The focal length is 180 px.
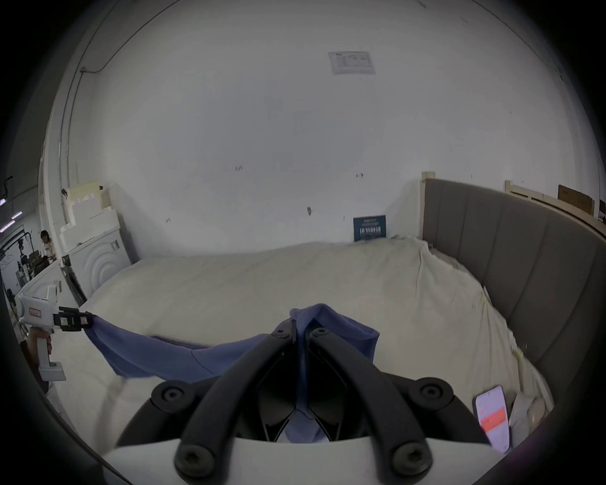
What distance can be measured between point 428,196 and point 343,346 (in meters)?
0.861

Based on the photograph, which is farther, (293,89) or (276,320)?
(293,89)

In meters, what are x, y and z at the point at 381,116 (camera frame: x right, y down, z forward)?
(0.384, -0.618, 0.682)

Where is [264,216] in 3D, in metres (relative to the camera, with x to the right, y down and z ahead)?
(-0.206, -0.141, 0.942)

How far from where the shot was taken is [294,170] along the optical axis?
839 millimetres

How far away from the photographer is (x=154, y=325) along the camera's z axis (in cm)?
42.6

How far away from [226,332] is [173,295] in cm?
38.2

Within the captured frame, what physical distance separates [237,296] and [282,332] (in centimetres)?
54.4

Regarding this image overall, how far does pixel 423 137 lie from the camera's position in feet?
2.242

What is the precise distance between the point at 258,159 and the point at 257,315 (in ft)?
2.398

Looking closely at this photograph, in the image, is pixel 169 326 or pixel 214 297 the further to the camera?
pixel 214 297

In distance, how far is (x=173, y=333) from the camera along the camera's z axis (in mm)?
405

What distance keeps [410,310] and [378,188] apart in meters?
0.634

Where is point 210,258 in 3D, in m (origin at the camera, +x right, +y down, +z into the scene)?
(-0.529, 0.088, 0.940)

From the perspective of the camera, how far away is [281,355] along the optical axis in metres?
0.070

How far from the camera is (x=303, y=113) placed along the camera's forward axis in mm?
724

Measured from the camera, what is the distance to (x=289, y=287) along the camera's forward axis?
590 millimetres

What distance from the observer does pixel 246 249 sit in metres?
1.030

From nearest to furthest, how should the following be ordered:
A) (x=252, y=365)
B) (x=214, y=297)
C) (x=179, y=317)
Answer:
(x=252, y=365), (x=179, y=317), (x=214, y=297)

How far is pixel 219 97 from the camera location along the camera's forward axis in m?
0.703

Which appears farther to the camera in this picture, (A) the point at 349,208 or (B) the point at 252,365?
(A) the point at 349,208

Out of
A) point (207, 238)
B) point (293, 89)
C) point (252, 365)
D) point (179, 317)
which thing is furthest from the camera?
point (207, 238)

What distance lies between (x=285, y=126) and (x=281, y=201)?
15.22 inches
